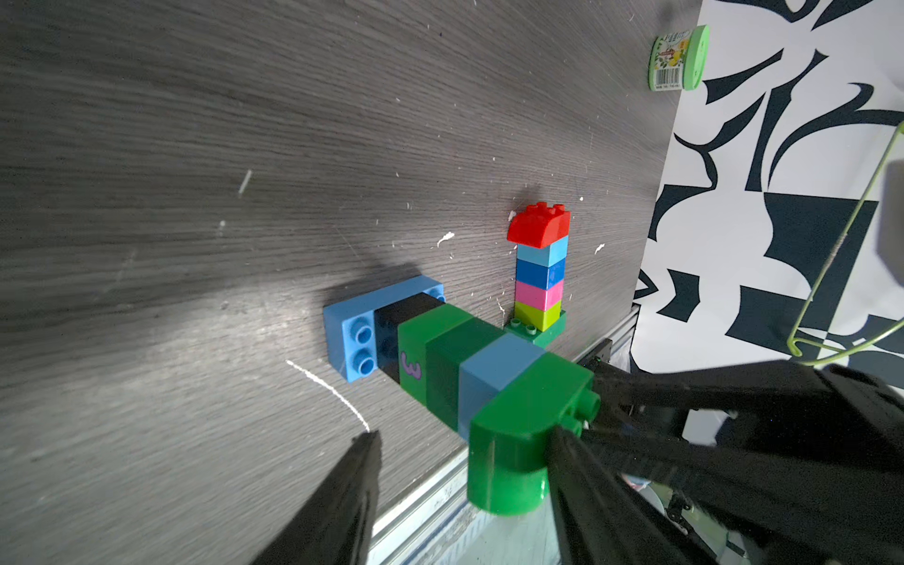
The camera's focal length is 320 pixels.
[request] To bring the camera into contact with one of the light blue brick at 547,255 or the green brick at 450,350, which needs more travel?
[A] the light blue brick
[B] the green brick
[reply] A
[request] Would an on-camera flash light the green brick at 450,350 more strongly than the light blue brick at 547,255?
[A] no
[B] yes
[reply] B
